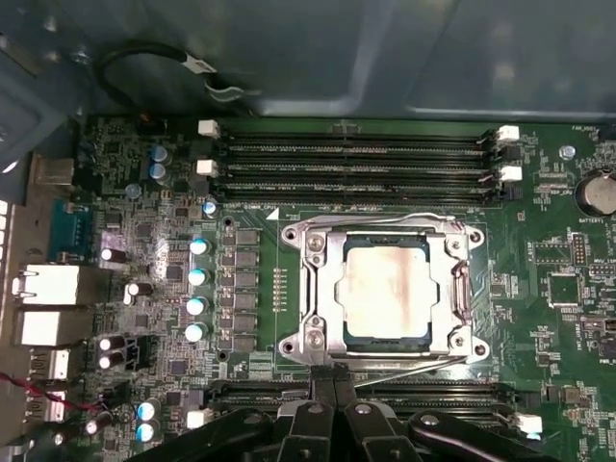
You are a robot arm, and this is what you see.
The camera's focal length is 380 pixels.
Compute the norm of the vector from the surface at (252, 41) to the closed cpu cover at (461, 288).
About 5.7 in.
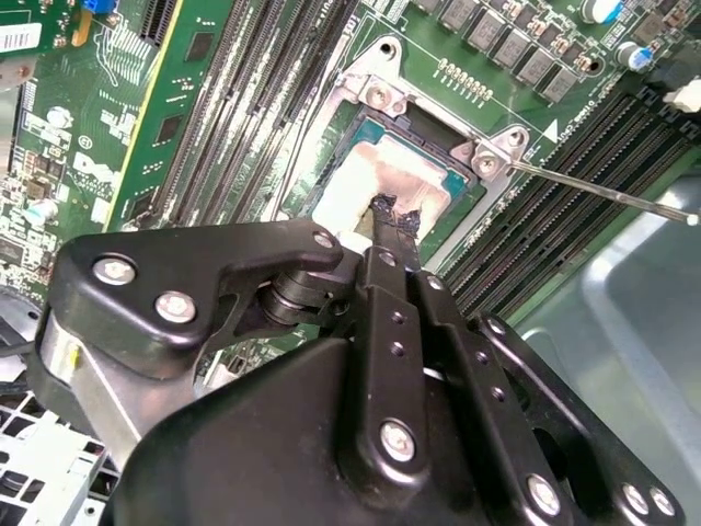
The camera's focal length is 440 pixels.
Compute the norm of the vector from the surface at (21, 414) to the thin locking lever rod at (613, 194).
About 11.6 in.
